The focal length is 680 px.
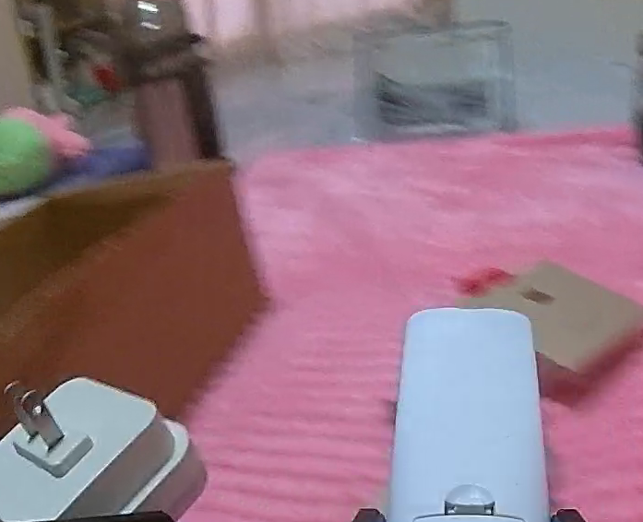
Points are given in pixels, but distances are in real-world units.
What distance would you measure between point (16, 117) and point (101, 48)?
1.635 metres

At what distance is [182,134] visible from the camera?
0.934 metres

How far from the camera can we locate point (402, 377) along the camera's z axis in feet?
0.561

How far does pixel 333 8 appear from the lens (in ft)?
7.421

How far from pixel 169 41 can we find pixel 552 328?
0.690m

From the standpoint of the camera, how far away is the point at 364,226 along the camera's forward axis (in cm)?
66.4

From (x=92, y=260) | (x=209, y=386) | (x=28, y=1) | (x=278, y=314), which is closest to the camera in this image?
(x=92, y=260)

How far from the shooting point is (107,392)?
199 millimetres

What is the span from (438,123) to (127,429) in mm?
837

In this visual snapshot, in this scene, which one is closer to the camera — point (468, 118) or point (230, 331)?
point (230, 331)

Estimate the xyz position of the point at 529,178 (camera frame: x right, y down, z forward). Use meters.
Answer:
(0.215, -0.090, 0.704)

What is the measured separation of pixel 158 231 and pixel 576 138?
57.2cm

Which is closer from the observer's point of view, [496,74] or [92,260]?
[92,260]

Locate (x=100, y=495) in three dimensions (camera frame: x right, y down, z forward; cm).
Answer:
(-6.2, 6.0, 17.2)

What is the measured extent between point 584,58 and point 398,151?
0.751m

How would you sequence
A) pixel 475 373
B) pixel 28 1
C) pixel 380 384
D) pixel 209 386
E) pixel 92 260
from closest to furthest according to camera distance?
pixel 475 373 < pixel 92 260 < pixel 380 384 < pixel 209 386 < pixel 28 1

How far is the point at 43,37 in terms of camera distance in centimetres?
194.5

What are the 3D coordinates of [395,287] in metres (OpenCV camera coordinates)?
(0.058, 0.021, 0.547)

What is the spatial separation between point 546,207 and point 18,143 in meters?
0.767

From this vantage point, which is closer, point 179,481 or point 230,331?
point 179,481

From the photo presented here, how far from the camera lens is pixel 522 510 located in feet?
0.421

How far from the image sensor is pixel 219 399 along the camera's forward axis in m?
0.461

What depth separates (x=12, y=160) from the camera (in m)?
0.968
